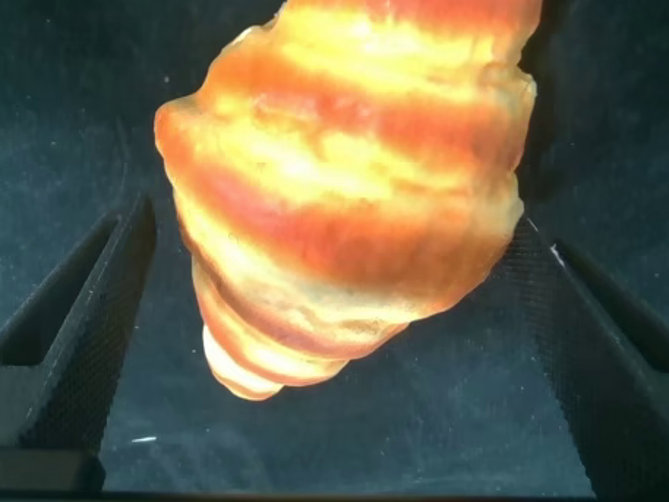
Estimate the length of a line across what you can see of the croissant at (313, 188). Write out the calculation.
True size ≈ 7.1 cm
Edge pixels: (173, 188), (517, 188)
Size in the image = 517 - 173 = 344 px
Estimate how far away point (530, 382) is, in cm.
16.6
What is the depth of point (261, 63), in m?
0.087
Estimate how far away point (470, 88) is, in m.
0.083
